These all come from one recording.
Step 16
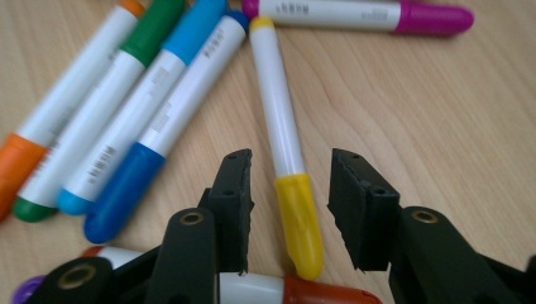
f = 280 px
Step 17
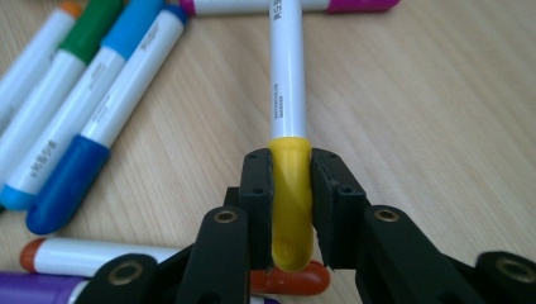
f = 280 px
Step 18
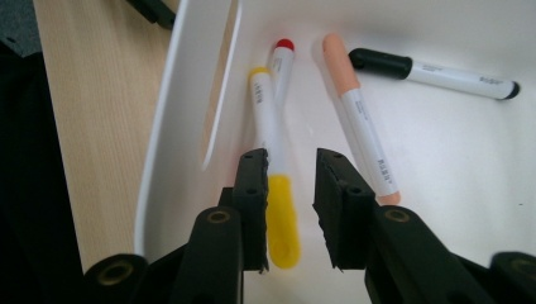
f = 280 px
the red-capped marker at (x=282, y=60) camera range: 0.205m
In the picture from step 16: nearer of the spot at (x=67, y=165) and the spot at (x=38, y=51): The spot at (x=67, y=165)
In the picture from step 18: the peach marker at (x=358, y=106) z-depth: 0.205m
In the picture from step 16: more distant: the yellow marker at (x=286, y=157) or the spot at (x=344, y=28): The spot at (x=344, y=28)
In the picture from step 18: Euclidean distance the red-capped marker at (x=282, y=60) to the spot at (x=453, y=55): 0.133m
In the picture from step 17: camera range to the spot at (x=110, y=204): 0.138m
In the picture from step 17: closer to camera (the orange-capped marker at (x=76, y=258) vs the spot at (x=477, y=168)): The orange-capped marker at (x=76, y=258)
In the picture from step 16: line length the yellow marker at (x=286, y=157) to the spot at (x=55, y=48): 0.140m
